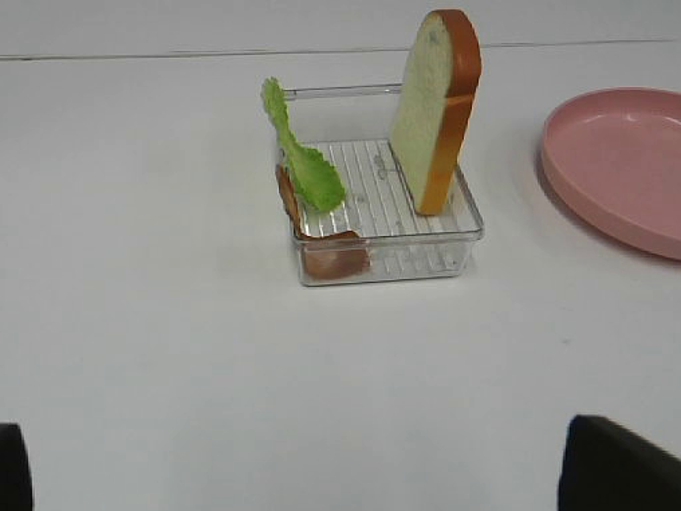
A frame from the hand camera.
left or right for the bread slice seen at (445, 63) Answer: Right.
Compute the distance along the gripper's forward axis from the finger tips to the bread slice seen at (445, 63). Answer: 14.4 inches.
